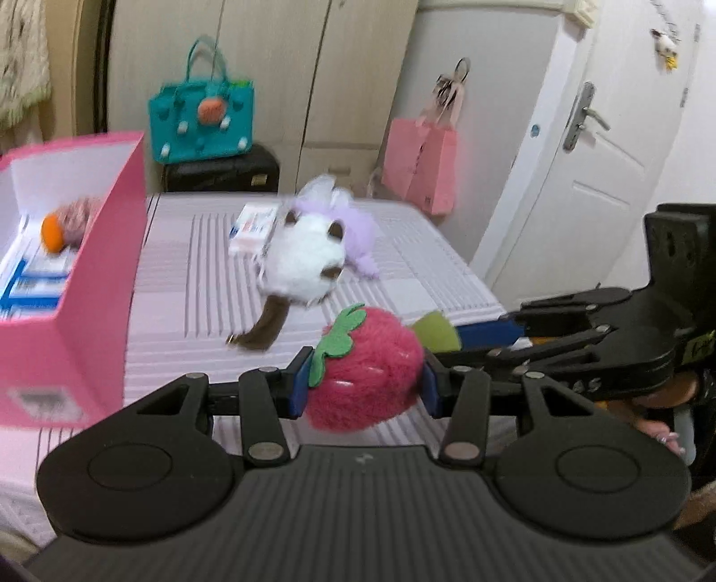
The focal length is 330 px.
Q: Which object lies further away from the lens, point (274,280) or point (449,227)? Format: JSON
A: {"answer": "point (449,227)"}
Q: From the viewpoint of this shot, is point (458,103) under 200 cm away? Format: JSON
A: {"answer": true}
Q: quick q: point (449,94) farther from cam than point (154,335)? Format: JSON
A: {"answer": true}
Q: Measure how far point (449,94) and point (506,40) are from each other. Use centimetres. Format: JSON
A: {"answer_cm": 25.7}
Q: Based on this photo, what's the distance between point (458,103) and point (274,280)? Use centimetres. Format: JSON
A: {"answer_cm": 88.8}
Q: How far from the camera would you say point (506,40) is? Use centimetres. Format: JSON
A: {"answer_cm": 69.3}
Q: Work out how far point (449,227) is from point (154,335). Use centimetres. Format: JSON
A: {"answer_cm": 92.4}
